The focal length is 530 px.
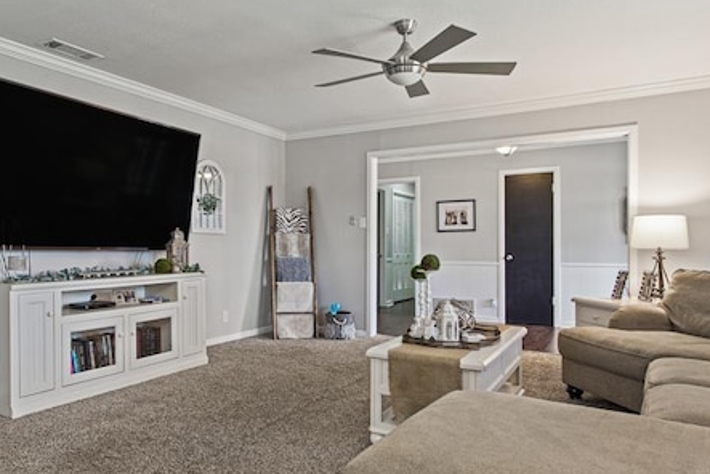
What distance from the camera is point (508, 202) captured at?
7306mm

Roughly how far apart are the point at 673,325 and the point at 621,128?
2.12 m

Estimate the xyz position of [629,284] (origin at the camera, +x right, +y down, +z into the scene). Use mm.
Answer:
(2426, 432, 4964)

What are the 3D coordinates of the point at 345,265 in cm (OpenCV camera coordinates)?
(-13, 33, 619)

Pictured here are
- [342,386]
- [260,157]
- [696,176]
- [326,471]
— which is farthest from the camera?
[260,157]

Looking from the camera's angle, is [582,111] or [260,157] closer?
[582,111]

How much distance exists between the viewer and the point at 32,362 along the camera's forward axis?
3.06m

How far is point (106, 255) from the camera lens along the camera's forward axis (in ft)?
13.8

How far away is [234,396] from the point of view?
3.48m

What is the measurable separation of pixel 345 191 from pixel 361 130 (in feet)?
2.34

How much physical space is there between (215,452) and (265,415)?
0.60 m

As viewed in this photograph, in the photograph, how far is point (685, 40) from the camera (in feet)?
12.7

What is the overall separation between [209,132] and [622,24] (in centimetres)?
366

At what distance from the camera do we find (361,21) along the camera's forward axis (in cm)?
331

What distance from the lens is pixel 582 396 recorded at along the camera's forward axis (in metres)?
3.66

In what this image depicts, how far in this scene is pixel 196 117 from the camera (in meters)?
5.18

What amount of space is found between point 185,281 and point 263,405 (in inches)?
60.2

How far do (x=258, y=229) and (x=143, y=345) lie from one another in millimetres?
2373

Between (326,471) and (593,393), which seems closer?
(326,471)

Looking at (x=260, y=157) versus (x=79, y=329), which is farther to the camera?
(x=260, y=157)

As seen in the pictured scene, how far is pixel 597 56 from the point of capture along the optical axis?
412 centimetres

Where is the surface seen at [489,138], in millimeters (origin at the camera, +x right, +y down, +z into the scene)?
(1323, -979, 5480)

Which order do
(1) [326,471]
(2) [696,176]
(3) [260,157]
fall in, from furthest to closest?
(3) [260,157]
(2) [696,176]
(1) [326,471]
